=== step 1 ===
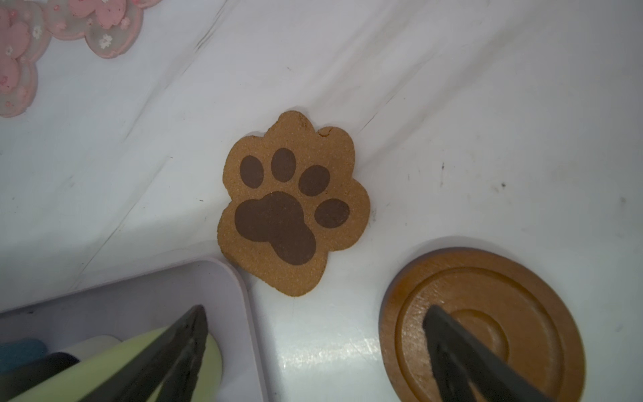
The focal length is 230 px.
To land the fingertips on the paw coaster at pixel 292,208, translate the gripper 13 millimeters to the left, 0 millimeters up and 83 millimeters forward.
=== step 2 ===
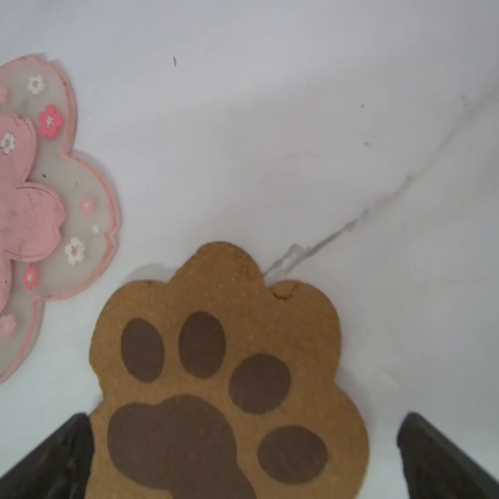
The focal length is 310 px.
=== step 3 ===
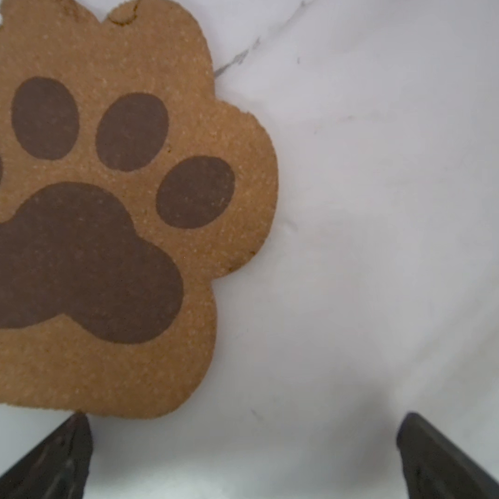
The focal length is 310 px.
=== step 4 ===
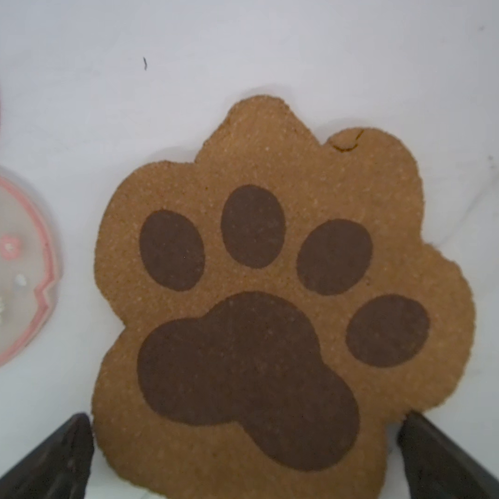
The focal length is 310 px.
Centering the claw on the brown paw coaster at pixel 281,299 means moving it 13 millimeters to the right and 33 millimeters up.
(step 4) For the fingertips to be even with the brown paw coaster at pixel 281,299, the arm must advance 18 millimeters.
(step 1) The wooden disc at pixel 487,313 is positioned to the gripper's right.
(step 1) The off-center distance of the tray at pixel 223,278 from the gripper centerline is 67 millimeters to the left.
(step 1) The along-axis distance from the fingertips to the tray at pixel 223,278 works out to 65 millimeters.
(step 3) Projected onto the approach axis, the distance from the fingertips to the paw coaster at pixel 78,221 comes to 28 millimeters.
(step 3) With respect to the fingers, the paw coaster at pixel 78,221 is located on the left.
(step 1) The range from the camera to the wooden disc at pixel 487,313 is 137 millimeters.
